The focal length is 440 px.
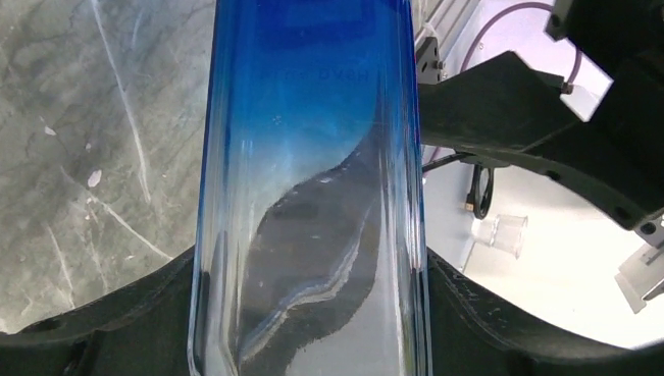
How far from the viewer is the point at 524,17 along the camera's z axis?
2.095 feet

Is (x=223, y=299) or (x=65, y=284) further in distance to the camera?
(x=65, y=284)

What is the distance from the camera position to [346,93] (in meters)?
0.121

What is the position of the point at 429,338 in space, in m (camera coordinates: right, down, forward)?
(0.025, 0.038, 0.110)

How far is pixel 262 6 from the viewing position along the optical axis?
12.9cm

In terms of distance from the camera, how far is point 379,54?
12.5 centimetres

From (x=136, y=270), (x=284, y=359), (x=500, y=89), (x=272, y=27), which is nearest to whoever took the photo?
(x=284, y=359)

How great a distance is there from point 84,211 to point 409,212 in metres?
0.161

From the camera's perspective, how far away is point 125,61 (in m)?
0.206

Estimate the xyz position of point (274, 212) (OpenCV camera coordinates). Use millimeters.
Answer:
(-14, 6, 112)

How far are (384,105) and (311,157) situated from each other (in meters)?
0.025

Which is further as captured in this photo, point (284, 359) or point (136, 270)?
point (136, 270)

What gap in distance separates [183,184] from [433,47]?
14.21 inches

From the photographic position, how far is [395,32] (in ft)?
0.418

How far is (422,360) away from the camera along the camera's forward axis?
0.103 metres

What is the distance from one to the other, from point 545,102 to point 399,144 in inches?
4.66

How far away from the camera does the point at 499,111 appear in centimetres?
20.1

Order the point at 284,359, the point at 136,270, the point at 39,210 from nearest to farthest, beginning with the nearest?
the point at 284,359 → the point at 39,210 → the point at 136,270

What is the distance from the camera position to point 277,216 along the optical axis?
112 mm

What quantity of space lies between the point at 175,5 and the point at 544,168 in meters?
0.195

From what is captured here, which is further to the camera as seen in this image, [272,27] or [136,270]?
[136,270]

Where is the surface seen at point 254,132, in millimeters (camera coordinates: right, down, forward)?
(-21, -15, 118)

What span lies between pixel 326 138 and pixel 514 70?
0.443ft
